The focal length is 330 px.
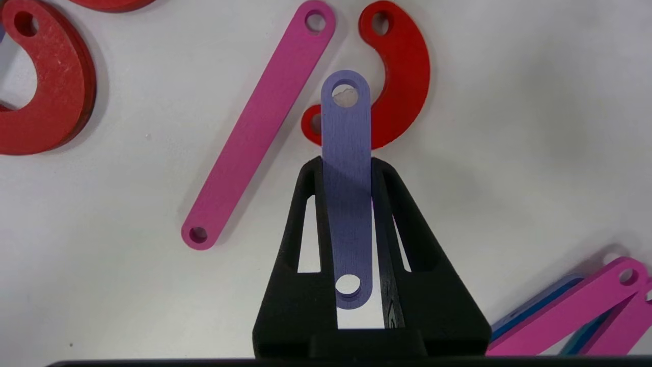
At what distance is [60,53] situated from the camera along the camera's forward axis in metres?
0.140

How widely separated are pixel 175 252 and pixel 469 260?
0.510 feet

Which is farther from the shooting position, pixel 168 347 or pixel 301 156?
pixel 168 347

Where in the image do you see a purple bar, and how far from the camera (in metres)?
(347, 173), 0.124 metres

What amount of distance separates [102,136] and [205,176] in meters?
0.052

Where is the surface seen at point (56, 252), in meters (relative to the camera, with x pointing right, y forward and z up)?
(-0.138, 0.169, -0.037)

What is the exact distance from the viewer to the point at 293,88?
0.147 meters

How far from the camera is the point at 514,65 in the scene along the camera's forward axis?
0.502 feet

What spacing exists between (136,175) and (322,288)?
12.7 cm

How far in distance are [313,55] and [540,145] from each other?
12.0 centimetres

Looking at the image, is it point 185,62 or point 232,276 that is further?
point 232,276

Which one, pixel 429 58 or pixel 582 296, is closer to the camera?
pixel 429 58

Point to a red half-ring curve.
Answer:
[402,86]

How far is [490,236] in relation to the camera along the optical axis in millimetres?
172

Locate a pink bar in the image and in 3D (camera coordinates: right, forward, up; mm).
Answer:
(260, 128), at (-29, 151, 24)

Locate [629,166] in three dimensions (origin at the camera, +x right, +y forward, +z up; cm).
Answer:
(15.6, 16.6, 0.7)

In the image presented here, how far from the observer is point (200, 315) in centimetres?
17.9

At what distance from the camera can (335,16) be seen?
147 millimetres

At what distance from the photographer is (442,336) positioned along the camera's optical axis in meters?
0.065

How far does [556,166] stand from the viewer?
0.540ft
